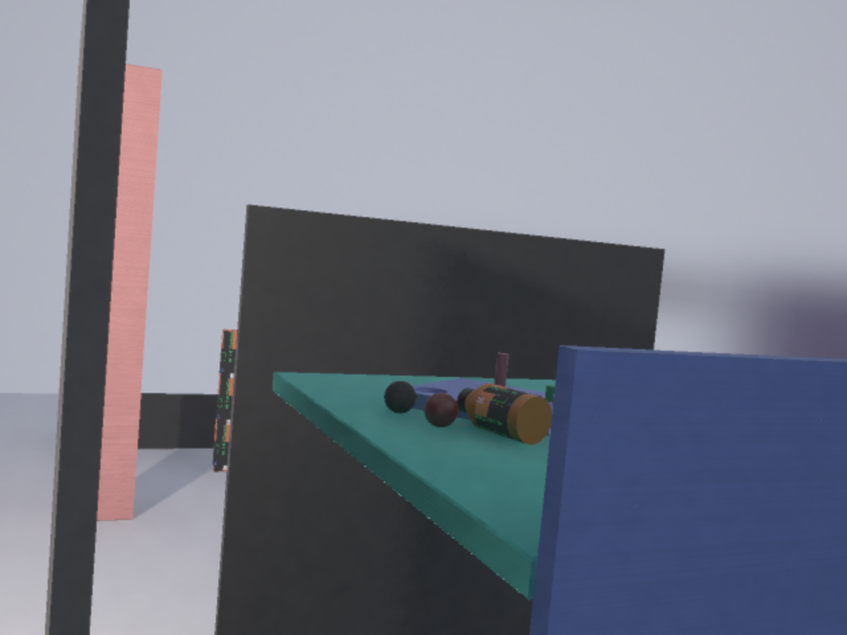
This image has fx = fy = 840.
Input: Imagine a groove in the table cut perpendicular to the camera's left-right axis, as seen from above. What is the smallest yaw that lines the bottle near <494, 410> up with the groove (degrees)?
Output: 37 degrees
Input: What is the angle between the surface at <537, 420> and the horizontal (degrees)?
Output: 90 degrees
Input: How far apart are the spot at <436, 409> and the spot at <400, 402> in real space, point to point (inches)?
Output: 3 in
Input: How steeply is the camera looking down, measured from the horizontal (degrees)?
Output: 4 degrees
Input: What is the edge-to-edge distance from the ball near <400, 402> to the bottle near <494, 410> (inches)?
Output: 2 in
